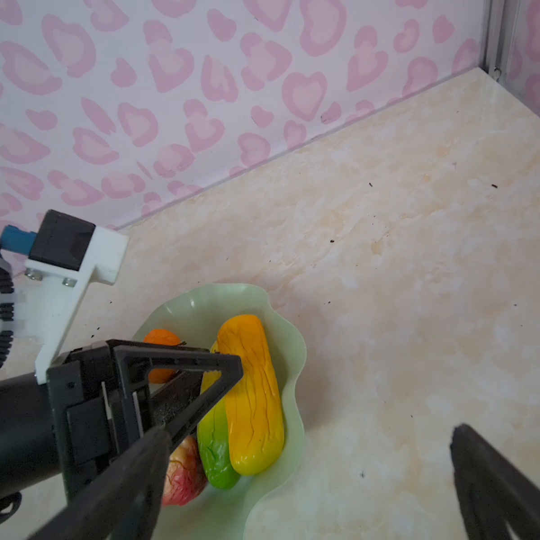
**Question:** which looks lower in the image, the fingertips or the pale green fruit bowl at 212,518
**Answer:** The pale green fruit bowl at 212,518

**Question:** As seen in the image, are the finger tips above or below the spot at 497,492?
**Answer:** Above

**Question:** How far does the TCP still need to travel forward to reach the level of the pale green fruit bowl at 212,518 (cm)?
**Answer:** 7 centimetres

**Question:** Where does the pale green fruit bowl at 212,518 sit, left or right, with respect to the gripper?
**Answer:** Left

